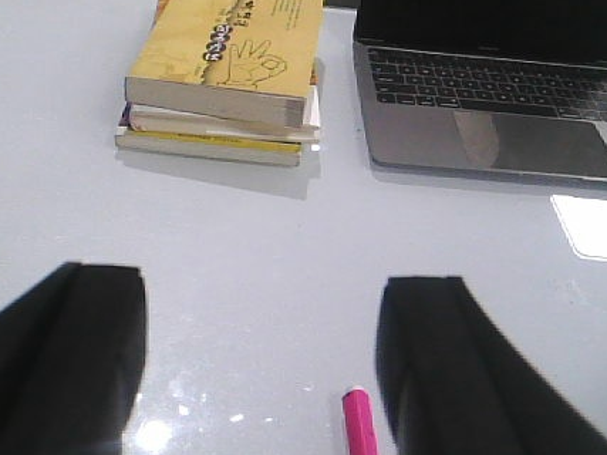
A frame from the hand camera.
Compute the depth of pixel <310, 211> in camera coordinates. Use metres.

0.54

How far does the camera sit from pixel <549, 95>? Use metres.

0.70

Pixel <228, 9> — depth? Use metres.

0.63

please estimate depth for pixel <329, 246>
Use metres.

0.52

